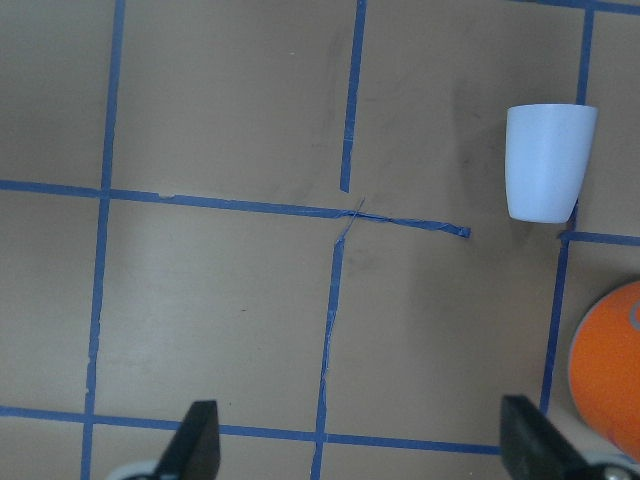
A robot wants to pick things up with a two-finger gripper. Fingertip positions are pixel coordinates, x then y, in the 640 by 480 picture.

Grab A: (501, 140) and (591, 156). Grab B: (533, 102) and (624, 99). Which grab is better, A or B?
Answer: A

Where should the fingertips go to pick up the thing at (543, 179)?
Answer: [[500, 164], [589, 168]]

